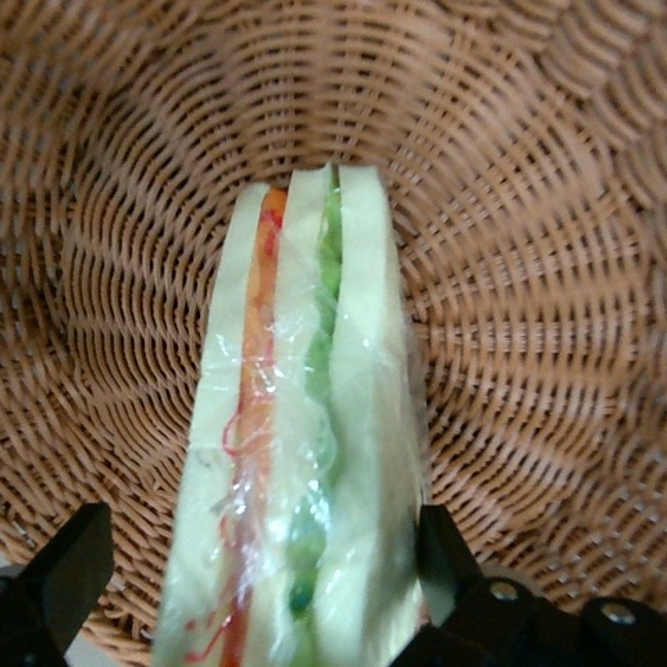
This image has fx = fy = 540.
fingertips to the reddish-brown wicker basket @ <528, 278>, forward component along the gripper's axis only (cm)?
1.9
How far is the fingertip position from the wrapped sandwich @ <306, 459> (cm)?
4.6
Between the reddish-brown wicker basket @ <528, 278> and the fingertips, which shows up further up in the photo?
the reddish-brown wicker basket @ <528, 278>
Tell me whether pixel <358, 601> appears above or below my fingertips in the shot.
below
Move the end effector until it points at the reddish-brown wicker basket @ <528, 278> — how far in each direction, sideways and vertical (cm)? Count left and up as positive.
-8.2, 7.0
